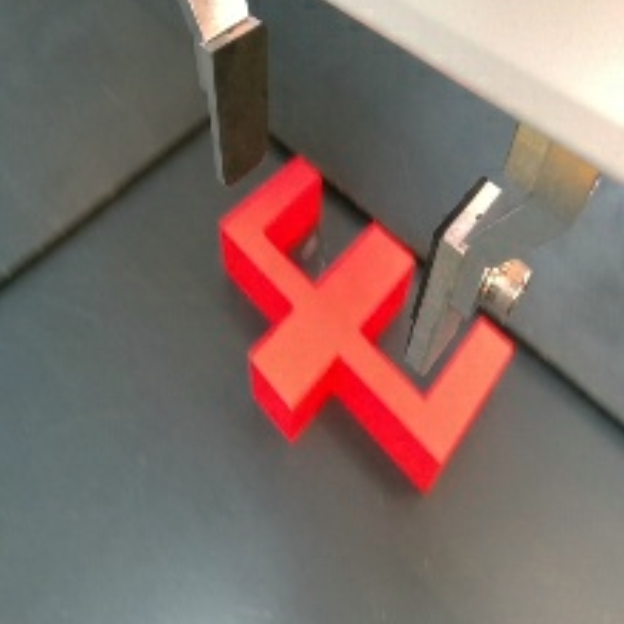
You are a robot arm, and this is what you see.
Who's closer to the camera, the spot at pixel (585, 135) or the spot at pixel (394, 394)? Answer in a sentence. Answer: The spot at pixel (585, 135) is closer.
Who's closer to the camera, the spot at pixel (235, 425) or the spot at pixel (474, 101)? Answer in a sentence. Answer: The spot at pixel (235, 425) is closer.
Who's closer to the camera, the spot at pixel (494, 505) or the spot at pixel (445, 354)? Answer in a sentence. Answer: The spot at pixel (494, 505) is closer.
